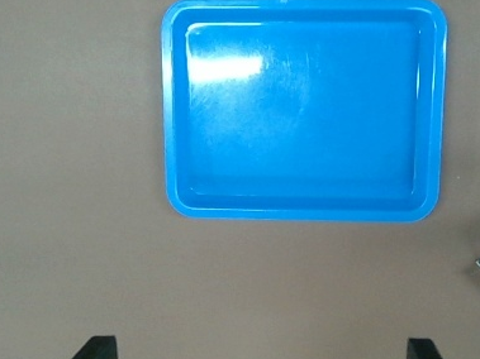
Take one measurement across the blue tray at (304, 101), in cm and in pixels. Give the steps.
Actual span: about 33.2 cm
Edges: (164, 109), (442, 109)
Span in the image = 442 - 164 = 278 px
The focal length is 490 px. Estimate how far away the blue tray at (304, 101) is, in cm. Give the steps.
Distance from the camera = focal length * actual span / span in the image = 490 * 33.2 / 278 = 58.5 cm
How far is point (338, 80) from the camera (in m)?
0.603
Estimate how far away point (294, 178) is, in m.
0.625
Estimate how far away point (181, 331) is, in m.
0.666
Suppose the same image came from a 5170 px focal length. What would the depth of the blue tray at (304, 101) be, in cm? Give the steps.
Distance from the camera = focal length * actual span / span in the image = 5170 * 33.2 / 278 = 617.4 cm
